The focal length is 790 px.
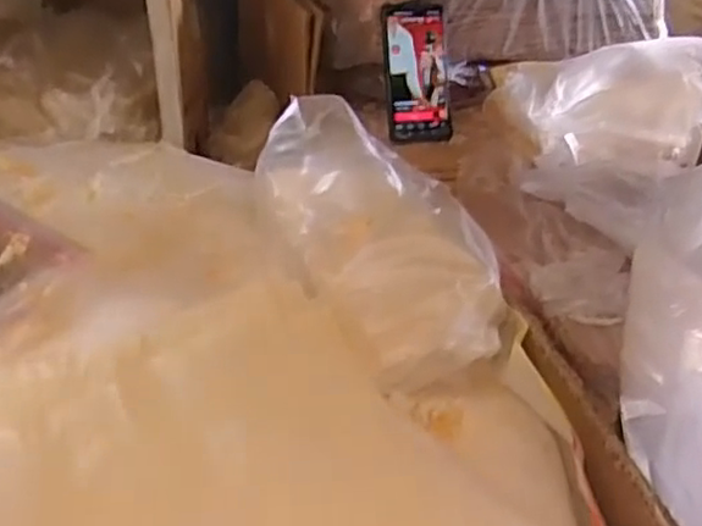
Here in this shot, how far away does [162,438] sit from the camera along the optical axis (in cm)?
59.9

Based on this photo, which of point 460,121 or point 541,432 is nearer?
point 541,432

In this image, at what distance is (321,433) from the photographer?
608mm

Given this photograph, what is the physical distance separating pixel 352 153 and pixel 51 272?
0.306 m

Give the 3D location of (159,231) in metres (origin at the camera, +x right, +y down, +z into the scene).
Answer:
(-0.196, -0.033, 0.818)

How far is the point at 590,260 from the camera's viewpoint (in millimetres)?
714

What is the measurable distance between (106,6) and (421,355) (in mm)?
951

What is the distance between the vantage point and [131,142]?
3.192 feet

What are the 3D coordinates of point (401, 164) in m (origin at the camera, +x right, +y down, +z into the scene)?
(0.053, -0.102, 0.810)

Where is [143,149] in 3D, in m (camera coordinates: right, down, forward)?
(-0.245, -0.135, 0.941)

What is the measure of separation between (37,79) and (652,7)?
32.21 inches

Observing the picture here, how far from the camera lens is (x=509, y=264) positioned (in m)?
0.729

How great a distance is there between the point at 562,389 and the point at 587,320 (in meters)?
0.086

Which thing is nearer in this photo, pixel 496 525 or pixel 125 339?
pixel 496 525

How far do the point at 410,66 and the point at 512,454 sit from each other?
507mm

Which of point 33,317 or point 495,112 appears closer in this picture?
point 33,317

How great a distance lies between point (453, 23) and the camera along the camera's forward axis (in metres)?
0.952

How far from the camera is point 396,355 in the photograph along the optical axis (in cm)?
63.4

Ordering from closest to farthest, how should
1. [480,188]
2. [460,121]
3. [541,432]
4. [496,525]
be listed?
[496,525] → [541,432] → [480,188] → [460,121]

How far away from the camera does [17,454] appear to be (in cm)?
57.9

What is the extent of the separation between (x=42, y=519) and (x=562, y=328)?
0.413m

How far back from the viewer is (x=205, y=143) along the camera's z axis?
1.088 m

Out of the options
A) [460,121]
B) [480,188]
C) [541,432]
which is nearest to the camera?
[541,432]
